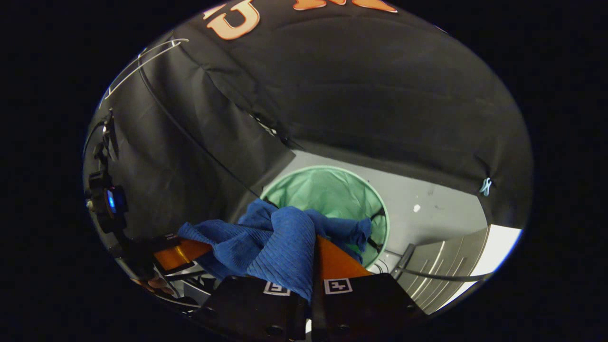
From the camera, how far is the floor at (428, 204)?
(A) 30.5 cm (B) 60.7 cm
(B)
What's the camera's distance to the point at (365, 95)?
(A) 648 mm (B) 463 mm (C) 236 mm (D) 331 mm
(B)
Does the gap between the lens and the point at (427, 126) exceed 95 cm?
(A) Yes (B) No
(B)
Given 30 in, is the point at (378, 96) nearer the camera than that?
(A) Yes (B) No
(A)
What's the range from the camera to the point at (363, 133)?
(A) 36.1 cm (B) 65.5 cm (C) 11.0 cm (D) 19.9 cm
(B)
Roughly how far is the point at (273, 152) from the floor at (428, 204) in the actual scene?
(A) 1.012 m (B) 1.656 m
(A)
